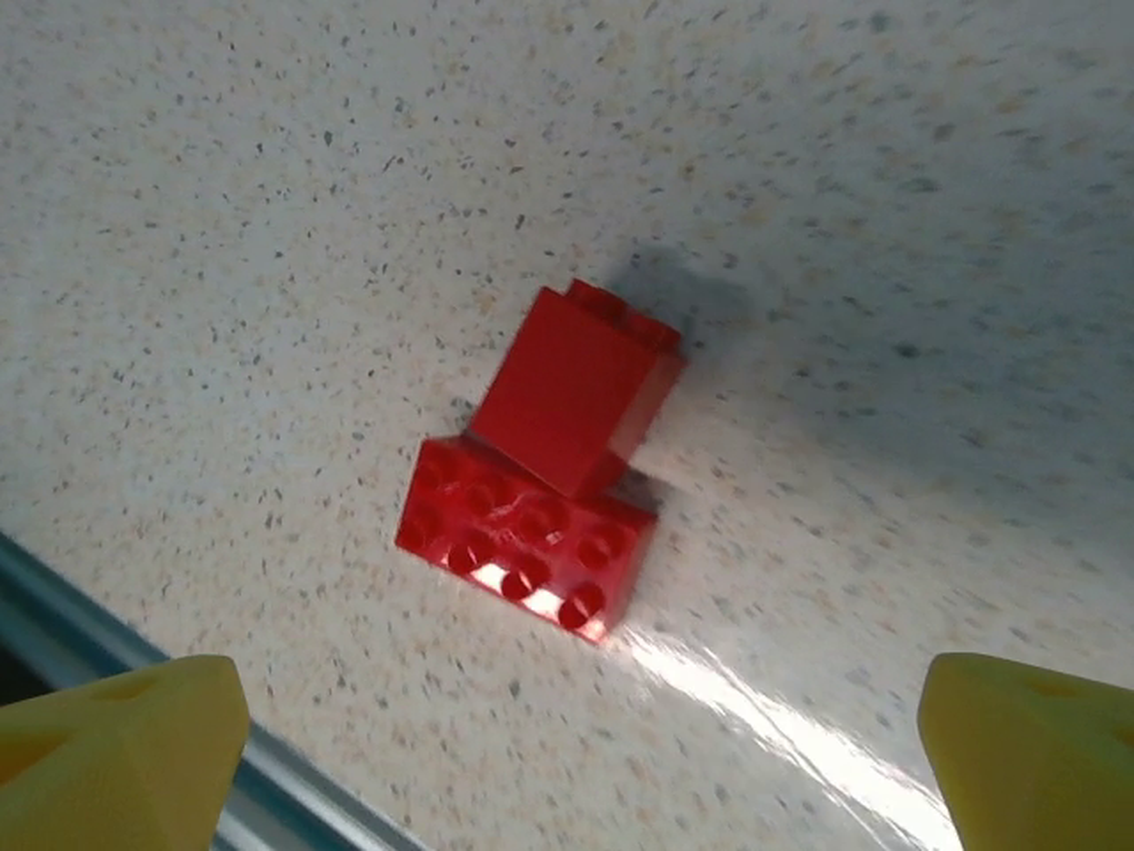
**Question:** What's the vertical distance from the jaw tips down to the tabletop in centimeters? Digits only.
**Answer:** 9.0

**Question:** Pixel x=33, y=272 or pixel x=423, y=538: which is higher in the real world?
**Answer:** pixel x=423, y=538

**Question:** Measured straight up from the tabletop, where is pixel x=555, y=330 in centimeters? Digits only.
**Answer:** 3.1

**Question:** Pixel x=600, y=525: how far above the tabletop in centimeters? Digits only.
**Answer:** 1.9

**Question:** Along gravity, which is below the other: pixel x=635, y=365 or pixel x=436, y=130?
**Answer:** pixel x=436, y=130

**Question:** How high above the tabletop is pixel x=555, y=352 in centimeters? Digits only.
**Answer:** 3.1

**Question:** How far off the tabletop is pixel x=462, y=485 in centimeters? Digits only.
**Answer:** 2.1

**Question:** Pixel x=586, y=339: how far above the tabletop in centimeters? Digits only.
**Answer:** 3.1

